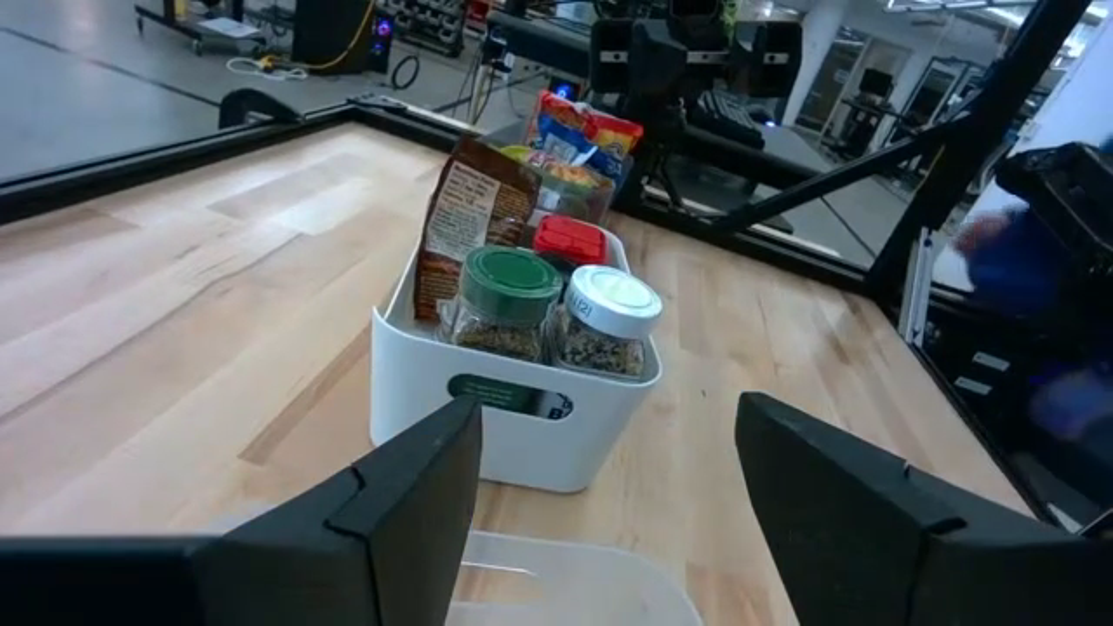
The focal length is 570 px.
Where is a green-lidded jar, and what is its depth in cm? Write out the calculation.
Position in the image: (508, 294)
Edges: (459, 290), (548, 310)
Span in the image = √((548 − 459)² + (310 − 290)²) = 91 px
Actual span ≈ 3.8 cm
Depth = focal length × actual span ÷ span in the image = 570 × 3.8 ÷ 91 = 23.8 cm
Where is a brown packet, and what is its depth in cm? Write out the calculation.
Position in the image: (484, 193)
Edges: (427, 321), (503, 155)
Span in the image = √((503 − 427)² + (321 − 155)²) = 183 px
Actual span ≈ 12.2 cm
Depth = focal length × actual span ÷ span in the image = 570 × 12.2 ÷ 183 = 38.0 cm
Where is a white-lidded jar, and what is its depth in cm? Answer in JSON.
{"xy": [604, 320], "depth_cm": 24.5}
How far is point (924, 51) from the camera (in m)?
3.619
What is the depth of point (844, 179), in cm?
67.2
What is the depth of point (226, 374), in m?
0.297
